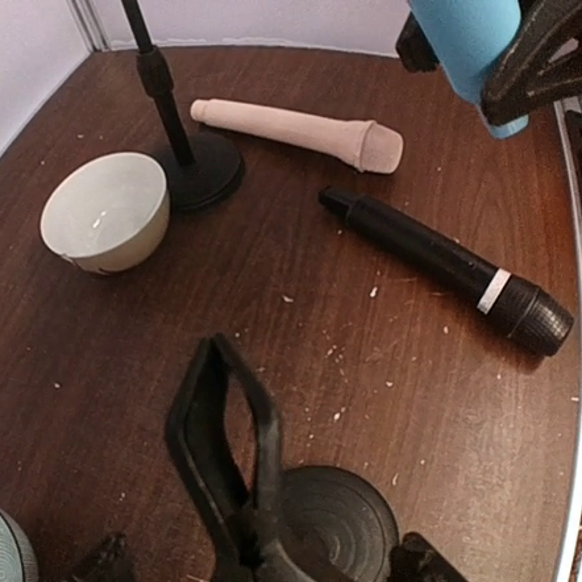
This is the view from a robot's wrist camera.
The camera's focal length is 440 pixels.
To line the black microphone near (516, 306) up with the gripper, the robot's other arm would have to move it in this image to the left.
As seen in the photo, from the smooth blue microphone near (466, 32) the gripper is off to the left.
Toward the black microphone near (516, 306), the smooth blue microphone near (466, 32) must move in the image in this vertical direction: down.
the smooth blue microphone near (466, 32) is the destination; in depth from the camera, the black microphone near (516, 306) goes closer
